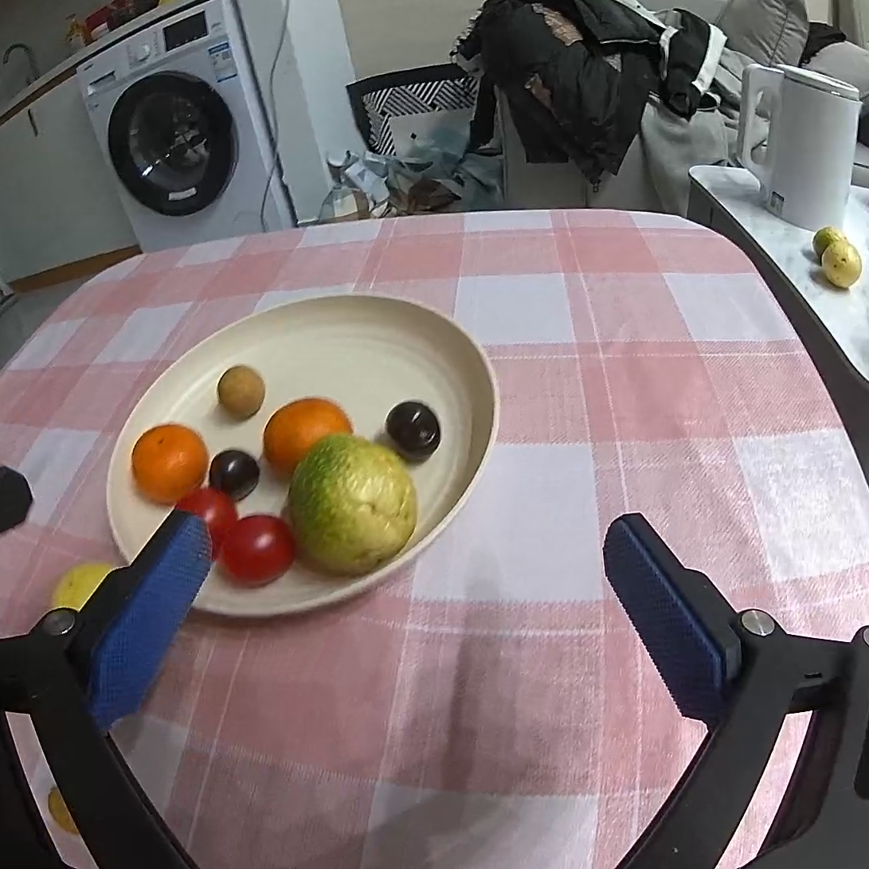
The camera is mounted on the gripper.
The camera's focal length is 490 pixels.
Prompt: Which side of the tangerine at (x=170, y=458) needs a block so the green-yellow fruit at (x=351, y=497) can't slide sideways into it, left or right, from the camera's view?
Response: right

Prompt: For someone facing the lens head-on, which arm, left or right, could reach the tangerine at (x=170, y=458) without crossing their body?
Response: right

